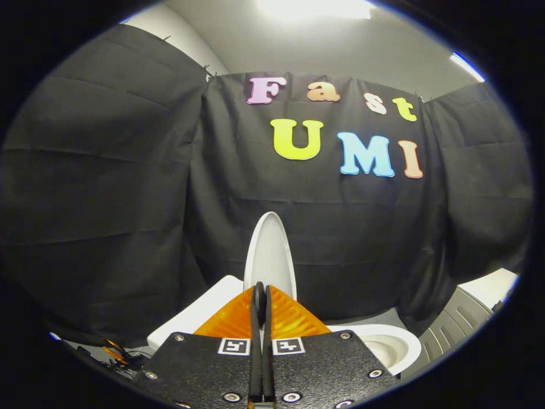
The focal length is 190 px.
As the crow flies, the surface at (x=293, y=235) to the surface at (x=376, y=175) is 66 centimeters.
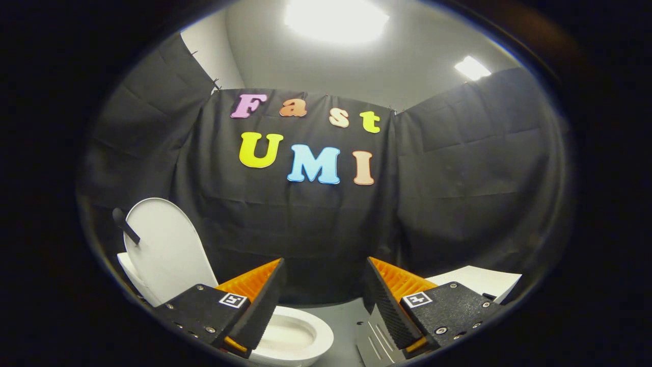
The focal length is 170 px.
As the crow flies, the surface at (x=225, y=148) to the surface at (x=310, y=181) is 71 centimeters.
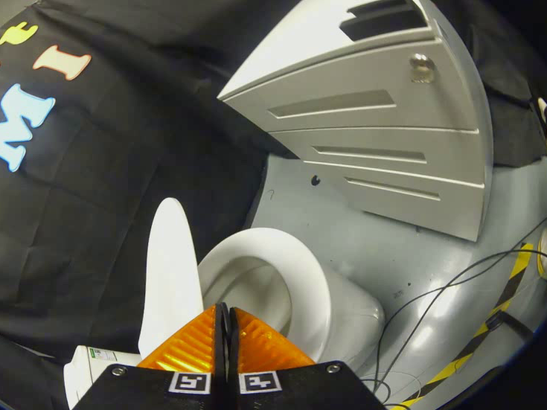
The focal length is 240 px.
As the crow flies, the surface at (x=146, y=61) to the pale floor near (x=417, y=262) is 133 centimeters.
